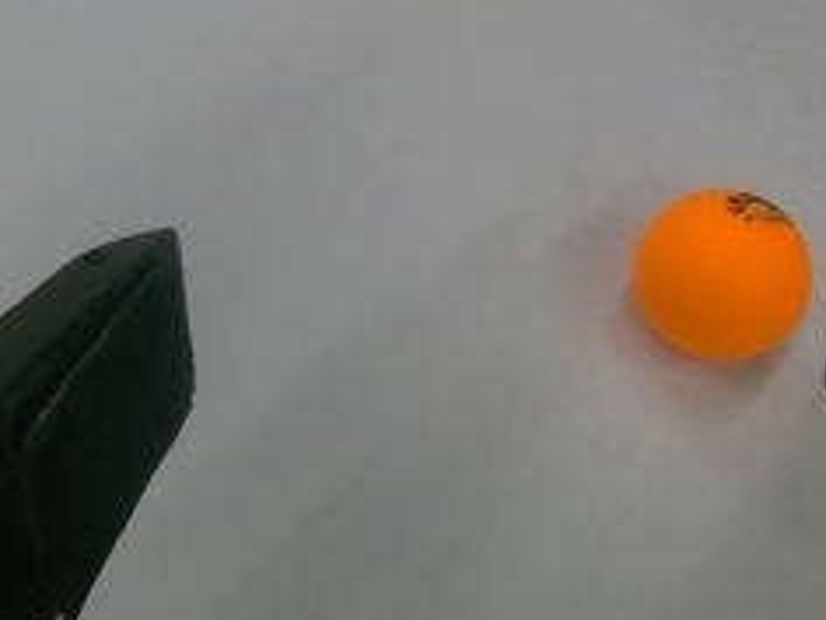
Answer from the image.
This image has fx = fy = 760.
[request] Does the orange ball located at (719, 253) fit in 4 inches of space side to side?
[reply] Yep.
